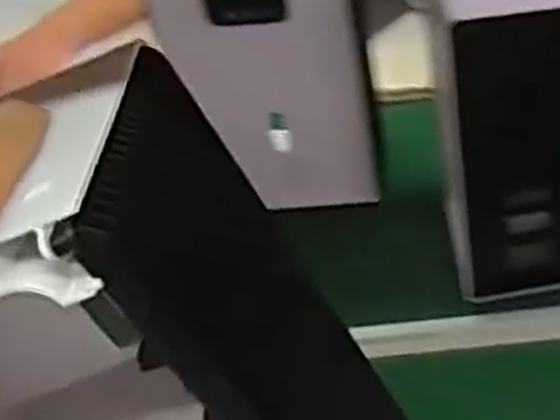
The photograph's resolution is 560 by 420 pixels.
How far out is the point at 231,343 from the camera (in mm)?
387

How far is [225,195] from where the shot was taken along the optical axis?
1.338ft

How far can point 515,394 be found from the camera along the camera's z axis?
1019 mm

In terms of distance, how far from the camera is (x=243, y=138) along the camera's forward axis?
1.099 metres

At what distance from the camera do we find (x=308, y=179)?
3.642ft

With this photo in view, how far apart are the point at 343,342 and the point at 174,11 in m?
0.571

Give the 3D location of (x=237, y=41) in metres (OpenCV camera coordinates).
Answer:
(-0.042, -0.182, 1.011)

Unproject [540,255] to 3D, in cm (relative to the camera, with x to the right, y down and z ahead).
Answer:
(27.3, 4.9, 93.3)

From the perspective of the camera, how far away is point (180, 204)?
37.0cm

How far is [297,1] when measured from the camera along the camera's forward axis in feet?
3.090

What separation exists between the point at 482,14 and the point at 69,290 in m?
0.520

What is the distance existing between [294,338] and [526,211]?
1.610 ft

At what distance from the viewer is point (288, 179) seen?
1123 millimetres

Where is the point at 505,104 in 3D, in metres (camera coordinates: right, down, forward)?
(0.204, -0.096, 0.806)

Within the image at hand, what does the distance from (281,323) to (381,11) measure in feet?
2.614

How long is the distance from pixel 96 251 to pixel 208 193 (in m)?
0.091

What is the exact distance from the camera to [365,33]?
118.2 centimetres

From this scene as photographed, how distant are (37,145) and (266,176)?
78.2cm
